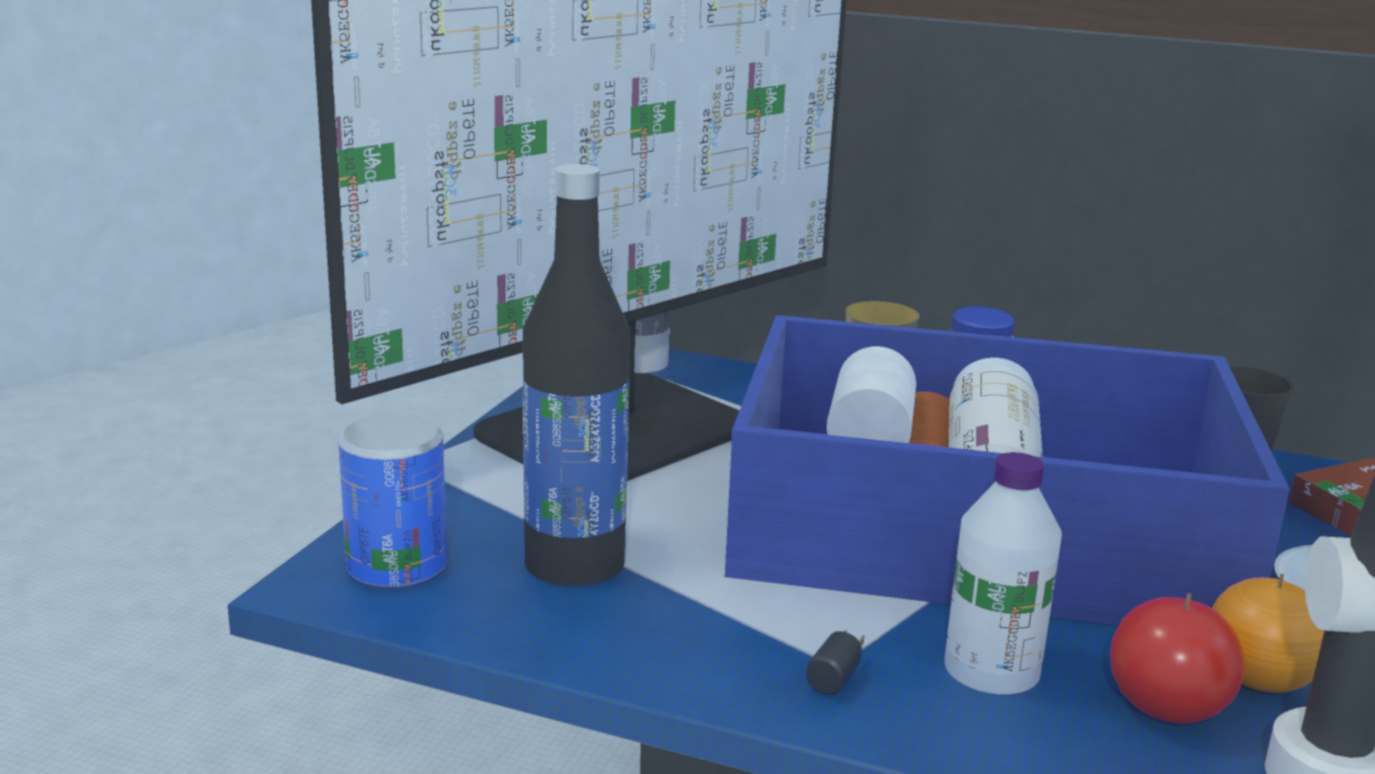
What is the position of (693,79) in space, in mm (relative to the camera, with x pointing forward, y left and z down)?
(1228, -6, -268)

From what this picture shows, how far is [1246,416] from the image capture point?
1067 mm

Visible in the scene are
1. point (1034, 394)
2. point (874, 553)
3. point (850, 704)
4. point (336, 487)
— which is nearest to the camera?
point (850, 704)

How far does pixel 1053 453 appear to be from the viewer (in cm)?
123.7

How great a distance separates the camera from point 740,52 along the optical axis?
1.26 m

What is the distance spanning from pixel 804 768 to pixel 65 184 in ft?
9.54

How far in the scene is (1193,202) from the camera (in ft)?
4.82

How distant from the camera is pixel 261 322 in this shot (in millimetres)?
3746

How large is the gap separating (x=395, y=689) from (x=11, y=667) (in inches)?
24.22

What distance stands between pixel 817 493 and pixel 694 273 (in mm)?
350

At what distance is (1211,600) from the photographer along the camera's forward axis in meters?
0.99

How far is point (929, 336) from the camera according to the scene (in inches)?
47.97

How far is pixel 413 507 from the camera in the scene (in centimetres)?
100.2

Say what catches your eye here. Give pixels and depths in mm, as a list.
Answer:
- monitor (488, 144): 1091 mm
- mug (873, 397): 1088 mm

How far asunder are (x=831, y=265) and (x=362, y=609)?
2.654 feet

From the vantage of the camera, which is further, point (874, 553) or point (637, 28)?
point (637, 28)

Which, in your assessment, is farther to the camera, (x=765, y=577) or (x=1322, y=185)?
(x=1322, y=185)

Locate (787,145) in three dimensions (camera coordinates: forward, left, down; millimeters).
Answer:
(1343, -95, -229)
